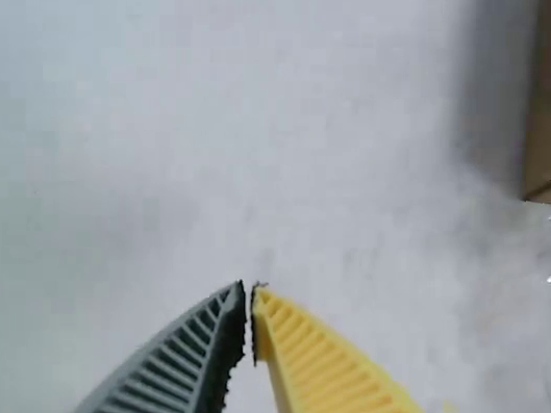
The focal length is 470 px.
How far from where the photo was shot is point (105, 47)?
0.240m

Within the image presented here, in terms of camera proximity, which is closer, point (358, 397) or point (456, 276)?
point (358, 397)

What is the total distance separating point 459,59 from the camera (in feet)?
0.741

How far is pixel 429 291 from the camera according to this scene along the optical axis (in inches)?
8.23

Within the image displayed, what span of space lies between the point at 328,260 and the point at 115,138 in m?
0.119

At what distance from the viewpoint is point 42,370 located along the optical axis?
21.5 cm

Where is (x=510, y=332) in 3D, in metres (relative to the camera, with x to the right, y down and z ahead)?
(0.103, 0.055, 0.204)

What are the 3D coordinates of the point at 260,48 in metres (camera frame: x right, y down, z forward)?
(-0.007, -0.079, 0.236)

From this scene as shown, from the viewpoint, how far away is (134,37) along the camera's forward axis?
0.240m

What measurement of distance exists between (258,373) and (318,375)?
11.8cm

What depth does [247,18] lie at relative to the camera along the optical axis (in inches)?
9.41

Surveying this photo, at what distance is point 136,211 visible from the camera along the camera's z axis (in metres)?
0.224

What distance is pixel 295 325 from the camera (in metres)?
0.112

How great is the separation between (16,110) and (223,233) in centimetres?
12.3

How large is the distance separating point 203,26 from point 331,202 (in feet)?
0.361

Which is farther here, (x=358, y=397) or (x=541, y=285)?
(x=541, y=285)

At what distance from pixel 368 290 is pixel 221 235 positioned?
72 mm

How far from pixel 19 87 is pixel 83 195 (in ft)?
0.218

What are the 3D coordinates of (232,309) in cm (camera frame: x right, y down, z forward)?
(-1.1, 2.6, 11.7)

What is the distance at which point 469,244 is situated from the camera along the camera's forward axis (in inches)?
8.34

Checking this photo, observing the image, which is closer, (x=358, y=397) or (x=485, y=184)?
(x=358, y=397)
